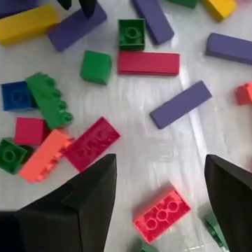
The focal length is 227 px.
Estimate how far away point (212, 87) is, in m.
0.293
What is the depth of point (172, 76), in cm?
29.1
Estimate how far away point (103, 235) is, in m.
0.081
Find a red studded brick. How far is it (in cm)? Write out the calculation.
Location: (160, 213)
Edge pixels: (138, 232), (182, 197)
Apparent span = sqrt((182 - 138)^2 + (232 - 197)^2) = 56 px
Real span: about 6.4 cm
Distance from the camera = focal length * real span / apparent span = 227 * 6.4 / 56 = 25.9 cm
